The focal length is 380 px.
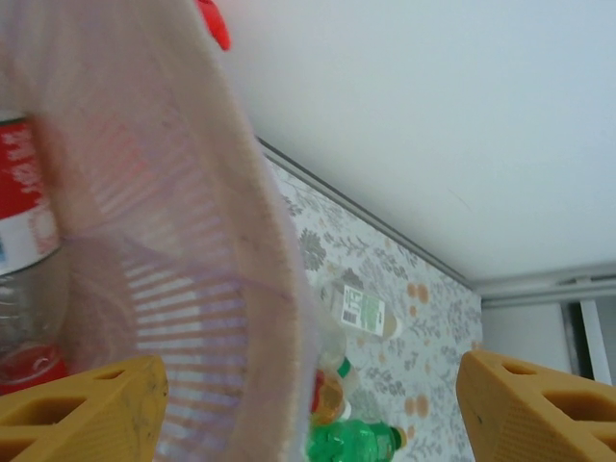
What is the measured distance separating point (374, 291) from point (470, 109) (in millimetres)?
314

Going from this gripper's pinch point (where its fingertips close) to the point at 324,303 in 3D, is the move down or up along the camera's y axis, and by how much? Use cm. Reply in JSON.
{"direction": "down", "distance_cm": 6.5}

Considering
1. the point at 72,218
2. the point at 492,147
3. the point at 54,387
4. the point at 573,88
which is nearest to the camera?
the point at 54,387

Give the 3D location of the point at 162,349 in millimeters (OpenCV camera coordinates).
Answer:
(-65, 55, 174)

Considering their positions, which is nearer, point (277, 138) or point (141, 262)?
point (141, 262)

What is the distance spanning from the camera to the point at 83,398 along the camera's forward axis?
0.070m

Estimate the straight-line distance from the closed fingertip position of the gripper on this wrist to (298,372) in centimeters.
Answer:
2.6

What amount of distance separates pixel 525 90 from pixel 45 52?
1.549 ft

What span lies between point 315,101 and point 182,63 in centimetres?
38.6

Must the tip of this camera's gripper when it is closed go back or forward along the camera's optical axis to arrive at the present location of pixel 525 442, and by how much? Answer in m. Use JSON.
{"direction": "back", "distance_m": 0.027}

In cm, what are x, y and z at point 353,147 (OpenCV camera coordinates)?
(7.5, -12.6, 57.1)

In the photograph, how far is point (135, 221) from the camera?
17.7 cm

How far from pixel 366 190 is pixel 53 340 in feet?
1.757

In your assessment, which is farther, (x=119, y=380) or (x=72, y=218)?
(x=72, y=218)

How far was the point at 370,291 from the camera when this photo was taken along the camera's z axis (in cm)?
62.7

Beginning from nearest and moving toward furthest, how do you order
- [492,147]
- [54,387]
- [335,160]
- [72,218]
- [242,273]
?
[54,387], [242,273], [72,218], [492,147], [335,160]

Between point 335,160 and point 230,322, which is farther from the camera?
point 335,160

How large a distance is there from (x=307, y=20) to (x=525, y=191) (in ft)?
1.452

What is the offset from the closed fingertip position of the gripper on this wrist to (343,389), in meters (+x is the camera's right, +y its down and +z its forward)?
(0.047, 0.162, 0.377)

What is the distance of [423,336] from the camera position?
708 millimetres

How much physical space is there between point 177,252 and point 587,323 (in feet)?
3.212

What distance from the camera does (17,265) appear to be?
16.9 centimetres

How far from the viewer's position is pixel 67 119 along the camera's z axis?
17.9cm

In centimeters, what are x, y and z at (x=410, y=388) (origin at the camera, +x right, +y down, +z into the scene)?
(18.2, 26.9, 64.5)

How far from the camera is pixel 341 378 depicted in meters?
0.479

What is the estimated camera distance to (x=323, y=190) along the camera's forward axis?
0.618 metres

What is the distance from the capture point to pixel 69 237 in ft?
0.655
